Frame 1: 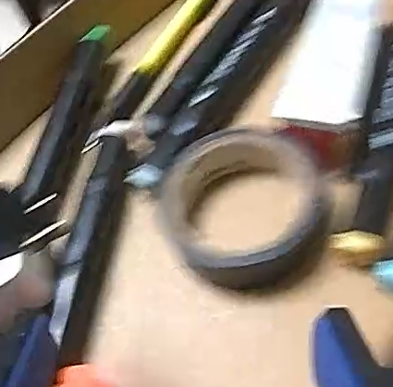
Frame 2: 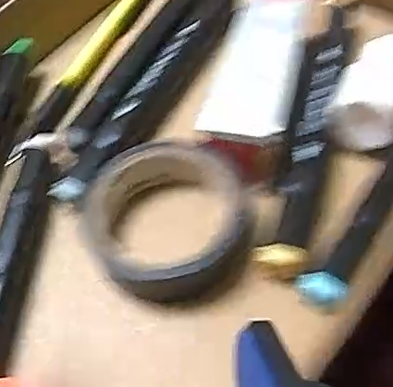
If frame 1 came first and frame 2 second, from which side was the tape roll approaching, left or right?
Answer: Right
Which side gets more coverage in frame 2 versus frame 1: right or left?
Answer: Right
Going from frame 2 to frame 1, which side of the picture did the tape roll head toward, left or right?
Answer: Right
